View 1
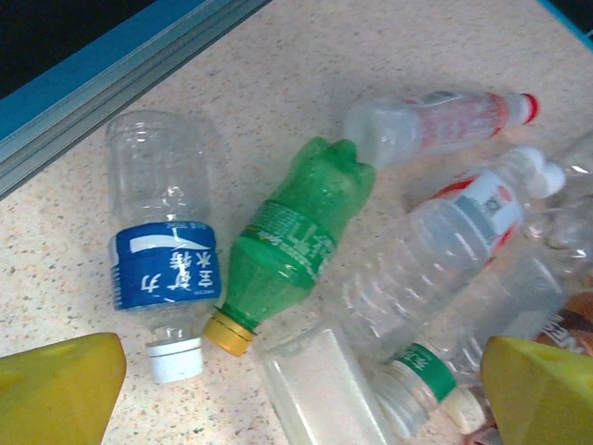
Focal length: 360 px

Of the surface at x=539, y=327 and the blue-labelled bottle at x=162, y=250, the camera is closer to the blue-labelled bottle at x=162, y=250.
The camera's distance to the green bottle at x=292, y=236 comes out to twenty-two centimetres.
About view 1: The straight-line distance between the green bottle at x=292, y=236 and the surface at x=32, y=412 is seventeen centimetres.
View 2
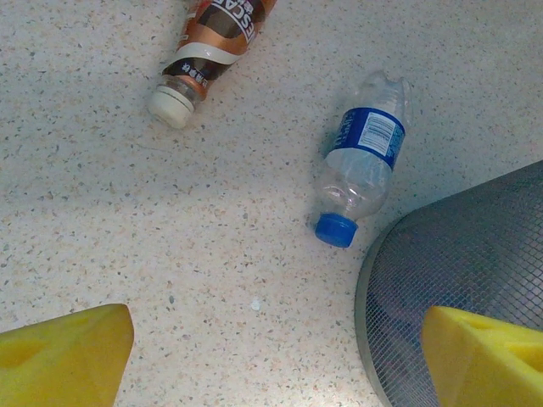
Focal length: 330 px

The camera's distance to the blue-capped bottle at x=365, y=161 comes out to twenty-six centimetres.
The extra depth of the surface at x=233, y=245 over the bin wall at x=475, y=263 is eight centimetres.
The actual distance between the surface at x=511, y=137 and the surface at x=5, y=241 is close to fifty-two centimetres.
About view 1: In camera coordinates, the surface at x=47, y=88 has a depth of twenty-seven centimetres.
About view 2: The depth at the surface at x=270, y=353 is twenty-five centimetres.
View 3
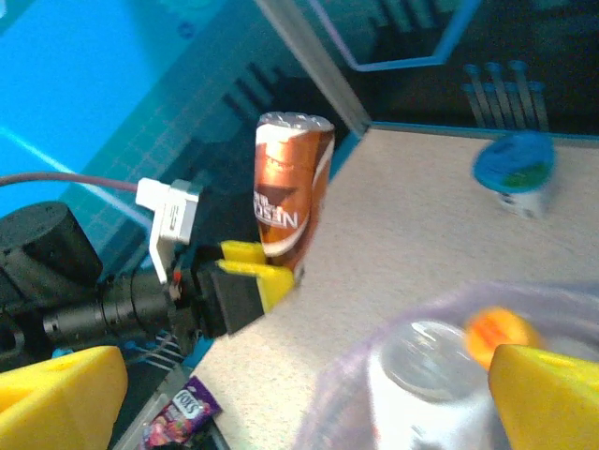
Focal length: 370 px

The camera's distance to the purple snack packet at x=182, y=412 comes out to sixty-seven centimetres.
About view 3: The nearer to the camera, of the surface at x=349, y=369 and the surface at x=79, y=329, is the surface at x=349, y=369.
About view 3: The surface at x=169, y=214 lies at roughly twenty-eight centimetres from the camera.
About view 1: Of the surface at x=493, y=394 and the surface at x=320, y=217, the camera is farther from the surface at x=320, y=217.
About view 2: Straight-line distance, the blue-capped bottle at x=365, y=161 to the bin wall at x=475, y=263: eleven centimetres.
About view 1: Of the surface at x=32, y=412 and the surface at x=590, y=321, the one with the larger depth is the surface at x=590, y=321.
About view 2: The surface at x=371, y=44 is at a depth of thirty-six centimetres.
